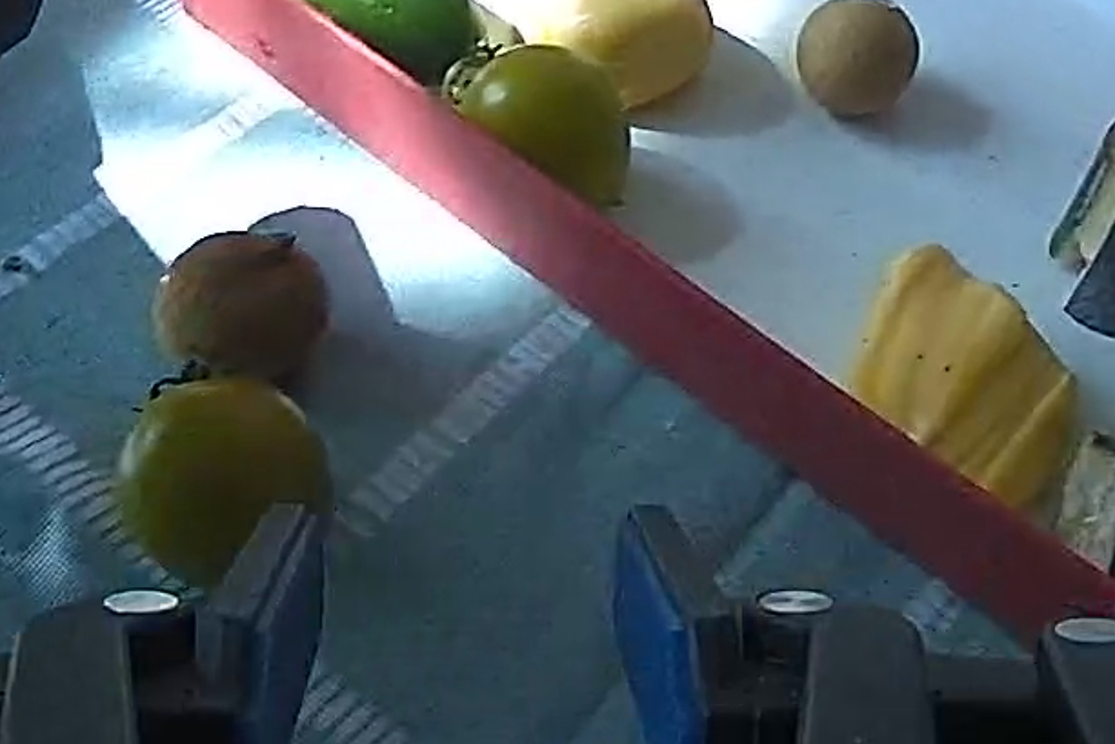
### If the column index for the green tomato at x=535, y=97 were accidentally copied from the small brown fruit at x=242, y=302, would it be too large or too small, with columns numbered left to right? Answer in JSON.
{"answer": "too small"}

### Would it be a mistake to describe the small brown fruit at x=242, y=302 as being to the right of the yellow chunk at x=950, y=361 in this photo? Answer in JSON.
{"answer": "yes"}

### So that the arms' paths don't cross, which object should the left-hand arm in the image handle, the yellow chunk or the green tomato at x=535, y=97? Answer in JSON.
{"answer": "the green tomato"}

